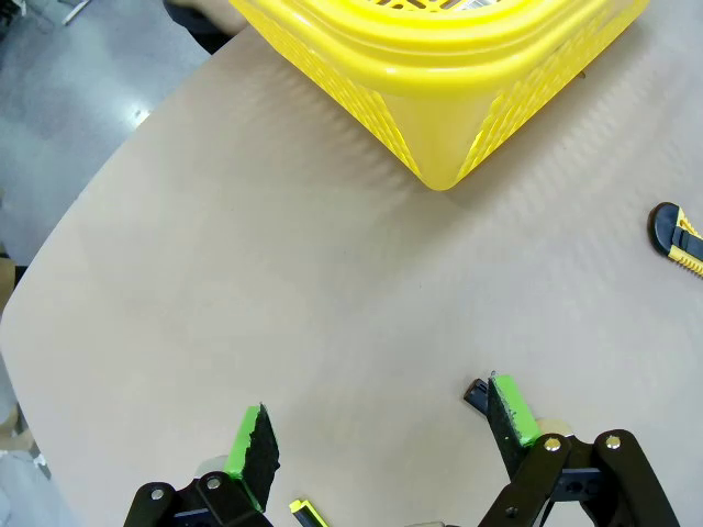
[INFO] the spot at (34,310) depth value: 31.5 cm
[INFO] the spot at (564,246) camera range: 22.9 cm
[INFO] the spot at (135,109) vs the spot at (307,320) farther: The spot at (135,109)
